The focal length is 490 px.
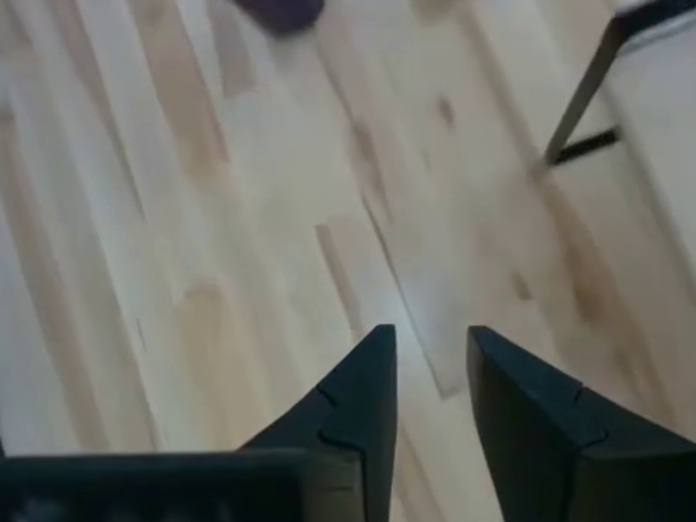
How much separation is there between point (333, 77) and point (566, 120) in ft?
0.65

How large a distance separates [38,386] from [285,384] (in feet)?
0.72

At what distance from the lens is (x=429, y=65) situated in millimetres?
374

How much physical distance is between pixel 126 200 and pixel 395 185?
0.23 m

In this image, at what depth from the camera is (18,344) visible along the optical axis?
443 millimetres

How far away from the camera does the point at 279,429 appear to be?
0.209 ft

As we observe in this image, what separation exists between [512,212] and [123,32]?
1.212 feet

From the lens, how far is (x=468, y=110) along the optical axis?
14.29 inches

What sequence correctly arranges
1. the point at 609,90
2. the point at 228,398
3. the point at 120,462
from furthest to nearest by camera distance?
the point at 228,398, the point at 609,90, the point at 120,462

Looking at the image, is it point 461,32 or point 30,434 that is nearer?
point 461,32

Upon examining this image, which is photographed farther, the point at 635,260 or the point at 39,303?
the point at 39,303

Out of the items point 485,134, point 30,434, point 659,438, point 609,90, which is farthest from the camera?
point 30,434

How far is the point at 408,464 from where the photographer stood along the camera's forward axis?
0.35 m

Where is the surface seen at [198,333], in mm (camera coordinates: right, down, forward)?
(-117, 58, 403)

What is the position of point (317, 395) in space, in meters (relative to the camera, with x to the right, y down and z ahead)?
(-0.004, 0.020, 0.073)

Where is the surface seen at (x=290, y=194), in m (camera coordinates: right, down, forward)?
(-0.044, -0.053, 0.394)

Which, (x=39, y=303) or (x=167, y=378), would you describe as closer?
(x=167, y=378)

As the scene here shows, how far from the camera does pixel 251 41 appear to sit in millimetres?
415

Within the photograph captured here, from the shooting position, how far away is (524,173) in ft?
1.14

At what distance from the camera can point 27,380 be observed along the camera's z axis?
1.438 ft

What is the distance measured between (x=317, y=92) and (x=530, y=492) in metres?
0.37

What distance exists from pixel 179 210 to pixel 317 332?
0.15m

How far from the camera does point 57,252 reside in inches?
17.40
